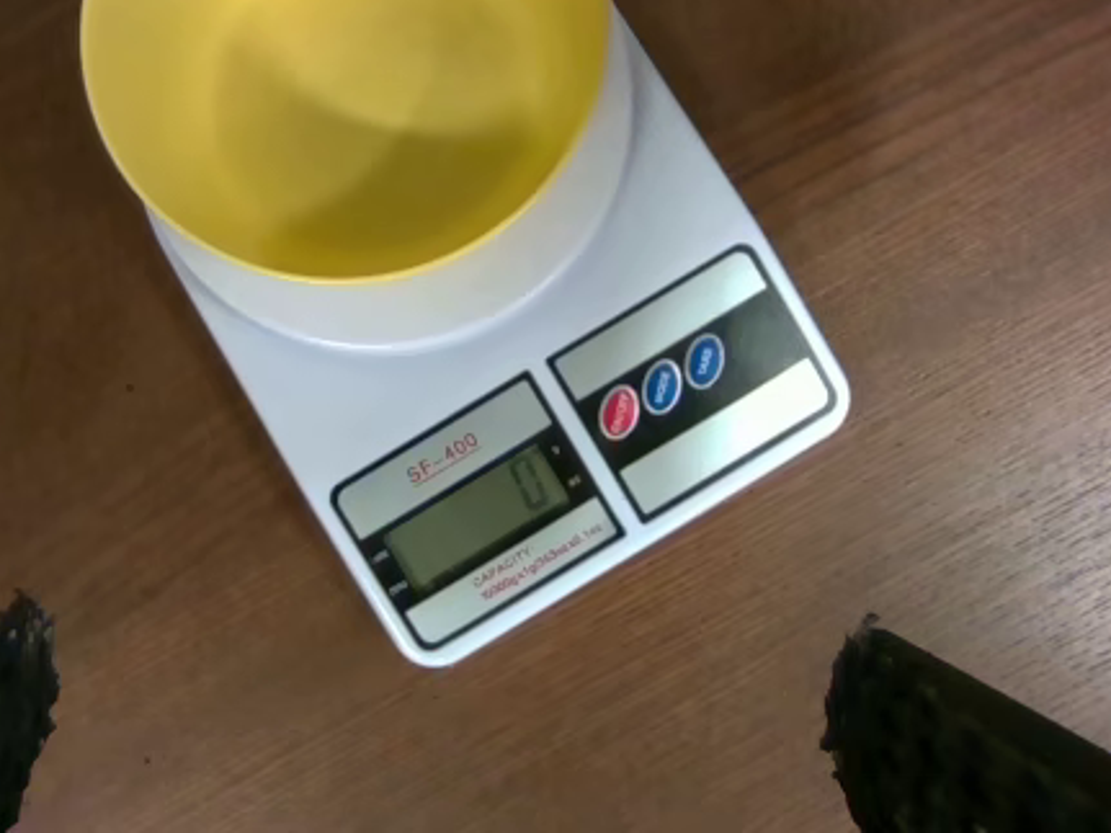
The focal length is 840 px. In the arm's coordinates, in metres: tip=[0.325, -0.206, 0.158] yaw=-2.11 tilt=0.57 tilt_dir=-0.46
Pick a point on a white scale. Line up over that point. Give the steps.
White scale: at (725, 457)
Spot straight below the gripper: (479, 546)
Error right in the image ~ 0.072 m
Error up in the image ~ 0.026 m
Image right, in the arm's axes = (cos(yaw), sin(yaw)) = (cos(-2.11), sin(-2.11)) = (-0.513, -0.858)
Image up, in the arm's axes = (-sin(yaw), cos(yaw)) = (0.858, -0.513)
Move = error right * image right + error up * image up = 0.072 * (-0.513, -0.858) + 0.026 * (0.858, -0.513) = (-0.015, -0.075) m
New position = tip + move = (0.325, -0.206) + (-0.015, -0.075) = (0.310, -0.281) m
Length of the move = sqrt((-0.015)**2 + (-0.075)**2) = 0.076 m
Lined up before the move (within 0.02 m)? 0.076 >= 0.02, so no
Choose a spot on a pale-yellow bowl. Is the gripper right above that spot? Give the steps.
Pale-yellow bowl: at (344, 86)
Spot straight below the gripper: (479, 546)
Error right in the image ~ -0.036 m
Error up in the image ~ 0.126 m
Image right, in the arm's axes = (cos(yaw), sin(yaw)) = (cos(-2.11), sin(-2.11)) = (-0.513, -0.858)
Image up, in the arm's axes = (-sin(yaw), cos(yaw)) = (0.858, -0.513)
Move = error right * image right + error up * image up = -0.036 * (-0.513, -0.858) + 0.126 * (0.858, -0.513) = (0.127, -0.034) m
New position = tip + move = (0.325, -0.206) + (0.127, -0.034) = (0.452, -0.240) m
Length of the move = sqrt(0.127**2 + (-0.034)**2) = 0.131 m
Lined up (within 0.02 m)? 0.131 >= 0.02, so no
